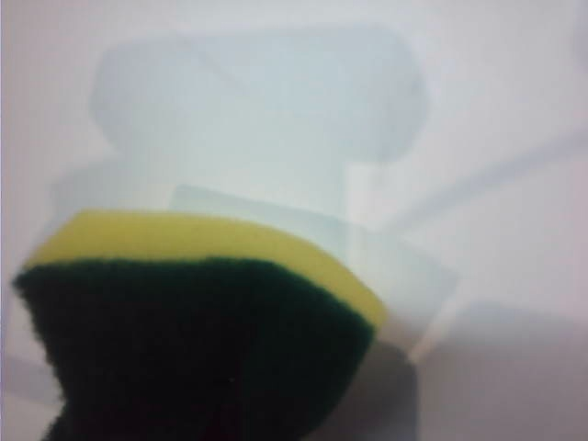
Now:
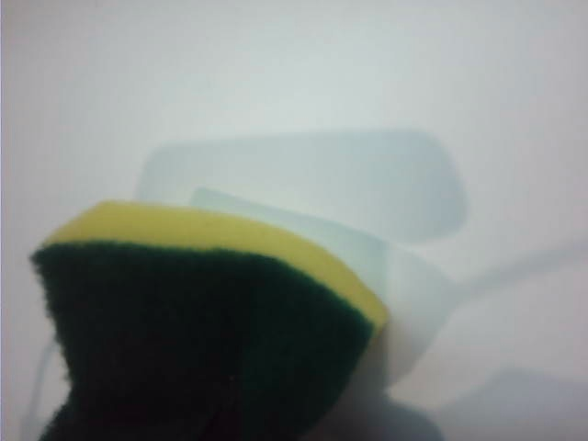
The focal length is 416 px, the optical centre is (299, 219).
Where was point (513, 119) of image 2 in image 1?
out of view
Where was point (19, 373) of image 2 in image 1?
out of view
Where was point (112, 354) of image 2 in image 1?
moved
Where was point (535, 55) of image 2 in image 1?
out of view
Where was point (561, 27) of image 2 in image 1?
out of view
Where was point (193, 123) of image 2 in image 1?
out of view
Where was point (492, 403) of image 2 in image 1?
out of view
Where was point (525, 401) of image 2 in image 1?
out of view
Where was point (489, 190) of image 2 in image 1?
out of view
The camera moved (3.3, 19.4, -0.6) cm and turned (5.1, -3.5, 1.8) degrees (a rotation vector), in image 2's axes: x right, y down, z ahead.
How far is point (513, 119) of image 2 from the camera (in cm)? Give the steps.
In image 1: out of view, so can't triangulate
Estimated depth ≈ 7.5 cm
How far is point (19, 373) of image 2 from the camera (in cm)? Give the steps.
In image 1: out of view, so can't triangulate
Estimated depth ≈ 13.5 cm
